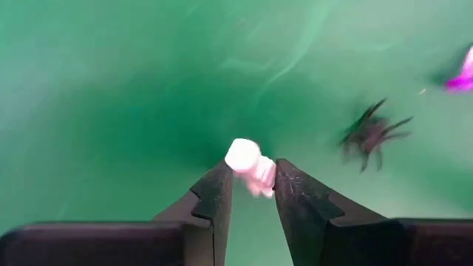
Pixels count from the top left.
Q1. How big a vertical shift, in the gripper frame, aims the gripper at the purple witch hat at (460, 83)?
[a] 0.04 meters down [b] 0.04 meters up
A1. b

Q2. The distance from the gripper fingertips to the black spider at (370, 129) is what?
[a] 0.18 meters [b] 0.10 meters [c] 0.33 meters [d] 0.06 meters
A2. d

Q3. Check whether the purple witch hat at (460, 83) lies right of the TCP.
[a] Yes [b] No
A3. a

